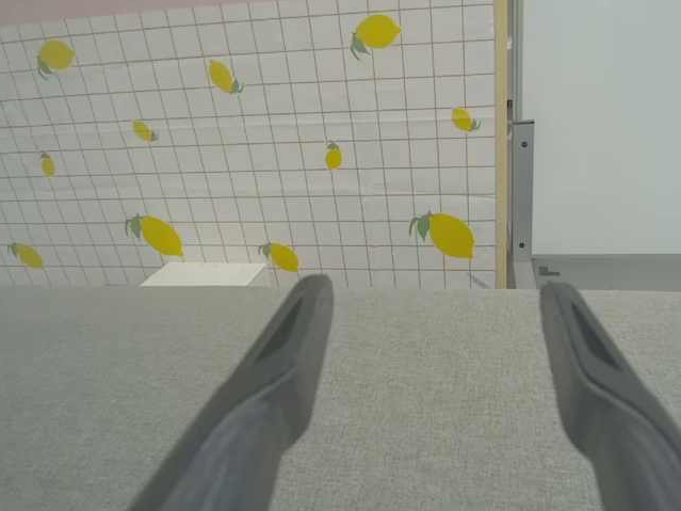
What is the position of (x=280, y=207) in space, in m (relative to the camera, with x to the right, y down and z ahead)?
(-0.106, -0.090, 1.008)

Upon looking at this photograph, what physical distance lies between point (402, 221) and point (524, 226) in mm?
253

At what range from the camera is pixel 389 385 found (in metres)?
0.34

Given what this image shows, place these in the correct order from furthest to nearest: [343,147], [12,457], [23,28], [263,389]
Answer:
[23,28] > [343,147] > [12,457] > [263,389]

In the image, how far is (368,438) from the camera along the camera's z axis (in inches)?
11.72

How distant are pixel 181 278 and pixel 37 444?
2.436 feet

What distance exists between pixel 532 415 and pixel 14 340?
0.41 meters

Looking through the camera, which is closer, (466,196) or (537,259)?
(466,196)

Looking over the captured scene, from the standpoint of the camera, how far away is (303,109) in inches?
35.90

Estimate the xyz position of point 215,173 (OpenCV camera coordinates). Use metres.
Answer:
(-0.225, -0.152, 1.014)

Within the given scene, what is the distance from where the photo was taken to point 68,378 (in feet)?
1.31

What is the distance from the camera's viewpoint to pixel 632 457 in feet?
0.22

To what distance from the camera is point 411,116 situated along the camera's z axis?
0.86 m

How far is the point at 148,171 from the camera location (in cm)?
105.4

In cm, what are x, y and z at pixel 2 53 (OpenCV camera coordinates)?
(-60.8, -36.7, 103.0)

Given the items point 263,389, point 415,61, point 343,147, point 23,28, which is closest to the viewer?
point 263,389

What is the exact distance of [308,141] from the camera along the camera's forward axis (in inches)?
36.73

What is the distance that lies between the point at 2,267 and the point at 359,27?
981 mm

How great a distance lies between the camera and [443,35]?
79.3 cm

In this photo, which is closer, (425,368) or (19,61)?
(425,368)

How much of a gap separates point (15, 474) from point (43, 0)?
2.995ft

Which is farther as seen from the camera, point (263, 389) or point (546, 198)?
point (546, 198)

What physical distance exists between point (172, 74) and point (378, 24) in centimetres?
37.7
